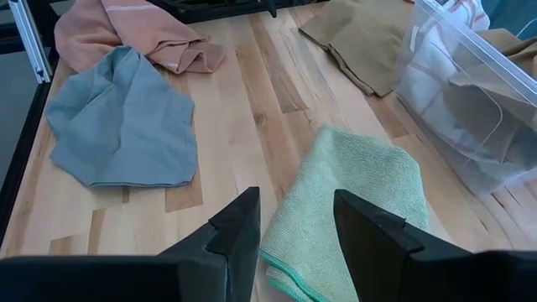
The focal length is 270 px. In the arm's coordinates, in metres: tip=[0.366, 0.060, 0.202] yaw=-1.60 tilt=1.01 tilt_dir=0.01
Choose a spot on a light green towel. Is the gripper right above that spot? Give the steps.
Light green towel: pixel (358, 164)
Spot straight below the gripper: (295, 280)
Gap right in the picture ≈ 0.077 m
Gap up in the picture ≈ 0.123 m
Picture right, in the arm's axes = (cos(yaw), sin(yaw)) = (cos(-1.60), sin(-1.60)) = (-0.029, -1.000)
Picture up, in the arm's axes = (-sin(yaw), cos(yaw)) = (1.000, -0.029)
Move = gap right * picture right + gap up * picture up = 0.077 * (-0.029, -1.000) + 0.123 * (1.000, -0.029) = (0.121, -0.081) m
Target = tip + move = (0.366, 0.060) + (0.121, -0.081) = (0.487, -0.021) m
Distance to move = sqrt(0.121^2 + (-0.081)^2) = 0.146 m
Lined up (within 0.02 m)? 0.146 >= 0.02, so no
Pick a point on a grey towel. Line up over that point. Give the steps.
Grey towel: pixel (118, 114)
Spot straight below the gripper: (295, 280)
Gap right in the picture ≈ -0.233 m
Gap up in the picture ≈ 0.213 m
Picture right, in the arm's axes = (cos(yaw), sin(yaw)) = (cos(-1.60), sin(-1.60)) = (-0.029, -1.000)
Picture up, in the arm's axes = (-sin(yaw), cos(yaw)) = (1.000, -0.029)
Move = gap right * picture right + gap up * picture up = -0.233 * (-0.029, -1.000) + 0.213 * (1.000, -0.029) = (0.220, 0.227) m
Target = tip + move = (0.366, 0.060) + (0.220, 0.227) = (0.586, 0.287) m
Distance to move = sqrt(0.220^2 + 0.227^2) = 0.316 m
Already lined up (within 0.02 m)? 0.316 >= 0.02, so no
